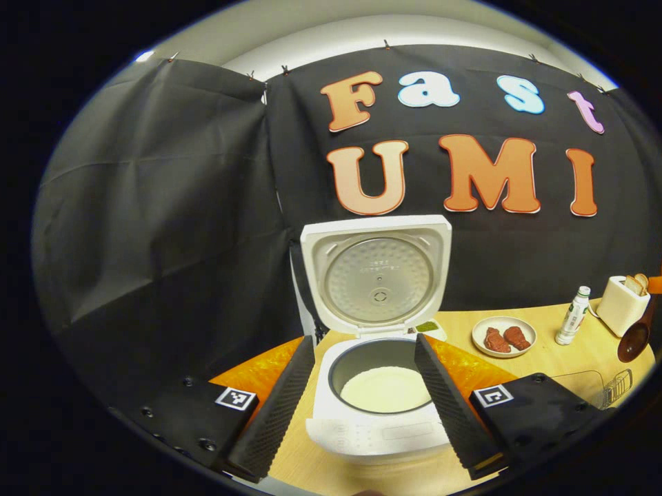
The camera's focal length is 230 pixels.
depth of point (353, 243)
(in millimetres)
Close to 337 mm.
please estimate depth for the cooker near (377, 386)
(in millimetres)
I'd estimate 350 mm.
Is point (438, 114) less than 1000 mm from the camera?
yes
Estimate the camera's range to point (481, 195). (in millimetres)
I'd say 581 mm.
